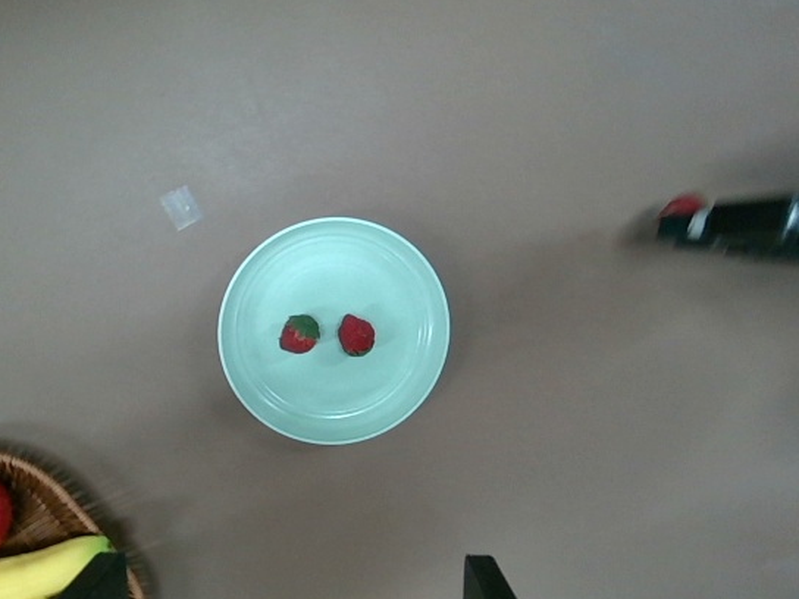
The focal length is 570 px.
Prompt: Relative to the TCP, is the red strawberry @ (356, 334) off to the right?
Response: yes

Prompt: Relative to the TCP, is the wicker basket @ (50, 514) off to the right?
Response: no

Prompt: how much distance between gripper fingers and the pale green plate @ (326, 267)
Round it.
Response: 35cm

Prompt: Would a 20cm advance of the TCP along its approach vector fall short of the wicker basket?
Response: yes

